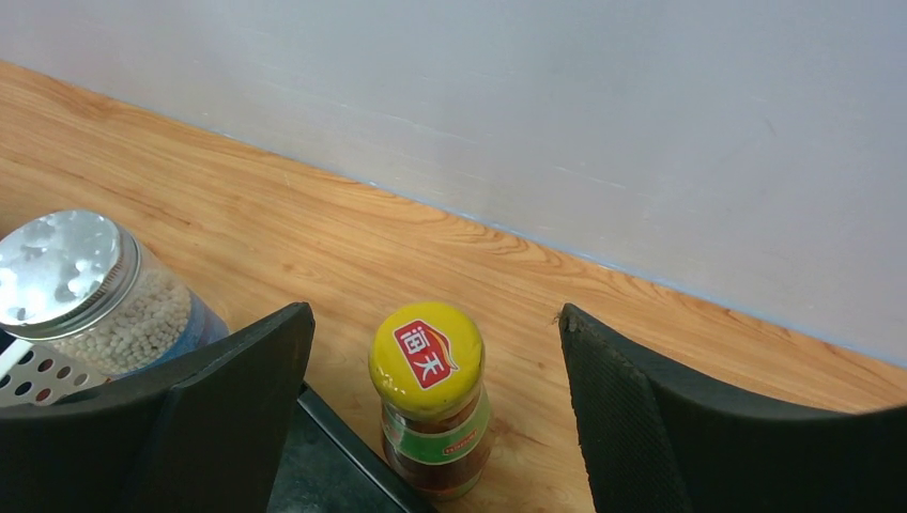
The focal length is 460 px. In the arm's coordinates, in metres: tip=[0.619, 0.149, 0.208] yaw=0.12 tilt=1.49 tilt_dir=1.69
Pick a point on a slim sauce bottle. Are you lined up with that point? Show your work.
Slim sauce bottle: at (426, 357)
Going straight down, the gripper lands at: (430, 314)
Offset right in the picture ≈ 0.000 m
Offset up in the picture ≈ -0.020 m
Picture right, in the arm's axes = (cos(yaw), sin(yaw)) = (cos(0.12), sin(0.12)) = (0.993, 0.120)
Picture up, in the arm's axes = (-sin(yaw), cos(yaw)) = (-0.120, 0.993)
Move = offset right × picture right + offset up × picture up = 0.000 × (0.993, 0.120) + (-0.020) × (-0.120, 0.993) = (0.002, -0.020) m
Target = tip + move = (0.619, 0.149) + (0.002, -0.020) = (0.621, 0.129) m
Length of the move = √(0.002² + (-0.020)²) = 0.02010 m
Lined up (within 0.02 m)? 0.02010 ≥ 0.02, so no
